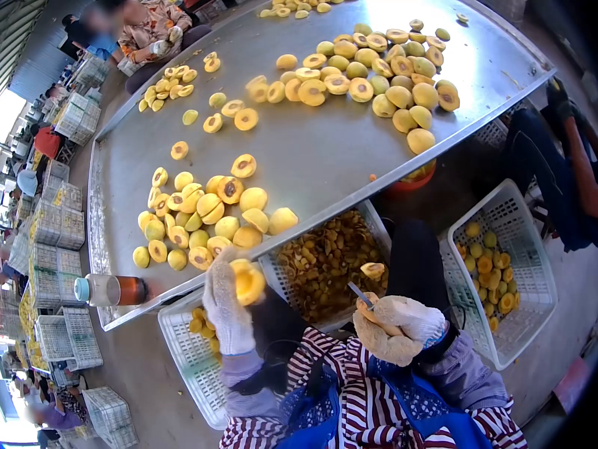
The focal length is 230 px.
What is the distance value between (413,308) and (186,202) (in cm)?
54.9

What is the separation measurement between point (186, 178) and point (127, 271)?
1.373 ft

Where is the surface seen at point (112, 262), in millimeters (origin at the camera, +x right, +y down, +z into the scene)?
(-743, 158, 695)

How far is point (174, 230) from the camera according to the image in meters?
0.550

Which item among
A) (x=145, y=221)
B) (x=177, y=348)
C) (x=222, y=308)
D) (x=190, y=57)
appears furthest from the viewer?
(x=190, y=57)

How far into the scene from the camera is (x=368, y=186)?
44.9cm

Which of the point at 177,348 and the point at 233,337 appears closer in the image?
the point at 233,337

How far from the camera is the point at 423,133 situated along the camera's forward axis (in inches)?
17.65

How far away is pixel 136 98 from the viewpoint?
2.827 ft

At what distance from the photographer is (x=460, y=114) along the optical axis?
46.0 centimetres

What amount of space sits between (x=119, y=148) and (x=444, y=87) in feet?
4.218

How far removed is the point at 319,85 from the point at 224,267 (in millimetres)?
506

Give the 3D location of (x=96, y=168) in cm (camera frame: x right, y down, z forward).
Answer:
(-107.4, -30.3, 85.0)

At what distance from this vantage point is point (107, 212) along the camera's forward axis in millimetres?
746

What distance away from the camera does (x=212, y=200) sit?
0.528 m

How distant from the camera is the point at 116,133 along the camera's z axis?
0.856 metres

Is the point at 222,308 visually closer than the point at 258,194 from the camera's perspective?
Yes

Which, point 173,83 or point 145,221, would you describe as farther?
point 173,83

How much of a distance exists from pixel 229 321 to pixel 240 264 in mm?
86

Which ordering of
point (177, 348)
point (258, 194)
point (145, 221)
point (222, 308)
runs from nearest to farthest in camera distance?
1. point (222, 308)
2. point (258, 194)
3. point (145, 221)
4. point (177, 348)

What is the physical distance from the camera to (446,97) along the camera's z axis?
44.2cm

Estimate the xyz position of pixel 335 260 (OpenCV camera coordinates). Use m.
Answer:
(0.126, 0.123, 0.775)

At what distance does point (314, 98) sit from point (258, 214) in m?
0.341
